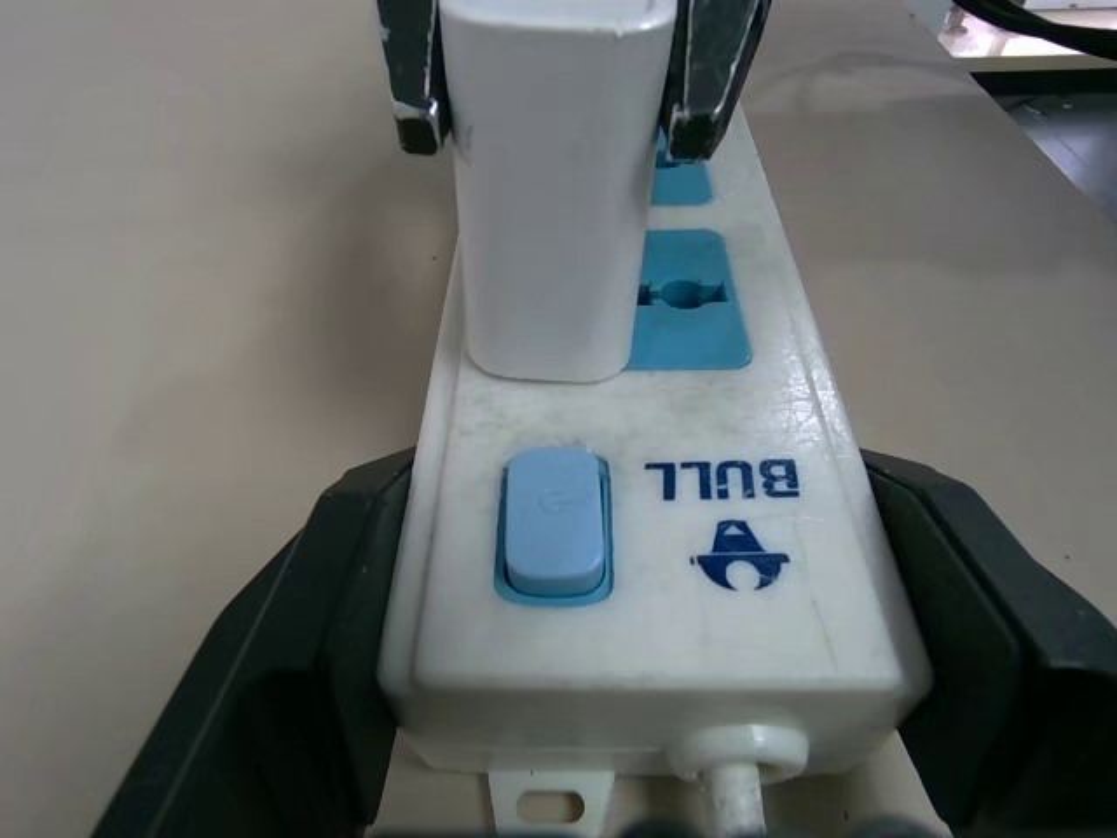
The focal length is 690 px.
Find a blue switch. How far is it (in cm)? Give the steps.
Location: (552, 557)
Edge pixels: (554, 447), (554, 603)
Size in pixels = 603 - 447 = 156 px
Actual size: about 1.9 cm
Distance from the camera = focal length * actual size / size in pixels = 690 * 1.9 / 156 = 8.4 cm
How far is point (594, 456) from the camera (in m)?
0.09
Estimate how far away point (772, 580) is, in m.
0.08
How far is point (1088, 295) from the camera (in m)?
0.16
